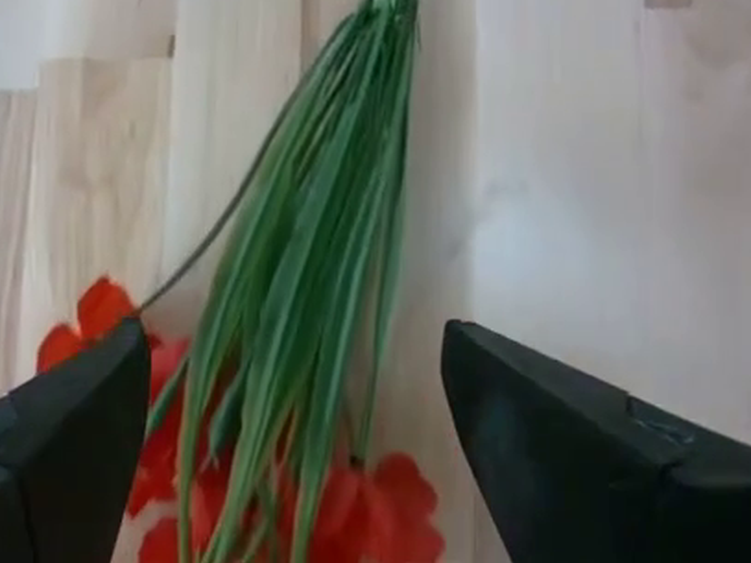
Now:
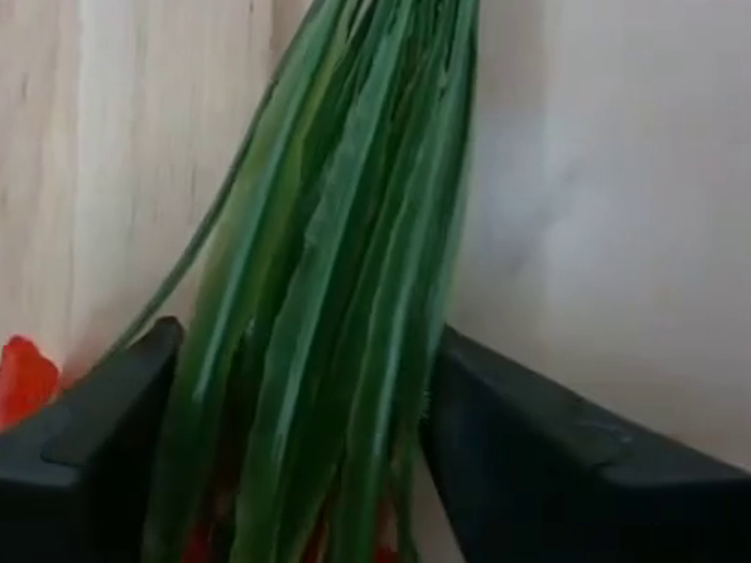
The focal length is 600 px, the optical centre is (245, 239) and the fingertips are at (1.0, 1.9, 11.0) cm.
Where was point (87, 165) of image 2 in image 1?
[174, 180]
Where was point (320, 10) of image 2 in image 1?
[307, 84]
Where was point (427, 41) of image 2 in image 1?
[376, 109]
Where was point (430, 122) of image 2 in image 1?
[378, 158]
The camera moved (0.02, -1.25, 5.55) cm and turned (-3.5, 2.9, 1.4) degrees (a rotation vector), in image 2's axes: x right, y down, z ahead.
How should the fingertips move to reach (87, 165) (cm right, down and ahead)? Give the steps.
Same point in image 1: (174, 180)
Lens distortion: small
Without the rotation = (174, 180) rotated by (3.5, -2.9, -1.4) degrees = (140, 144)
Parallax in x = 140 - 87 = 53 px
Pixels from centre = 140 - 245 = -105 px
Depth = (focal length · move right - pixels from centre · move ahead) / parallax = (600 · 0.02 - (-105) · 5.55) / 53 = (12 - (-582.75)) / 53 = 594.75 / 53 = 11.2 cm
Right of the camera = (x - centre x) · depth / focal length = (87 - 245) · 11.2 / 600 = -2.9 cm
Down from the camera = (y - centre y) · depth / focal length = (165 - 239) · 11.2 / 600 = -1.4 cm
From the fingertips = (right, down, depth) - fingertips = (-2.9, -1.4, 11.2) - (1.0, 1.9, 11.0) = (-3.9, -3.3, 0.2) cm
Would closing now pinch that exact spot? no
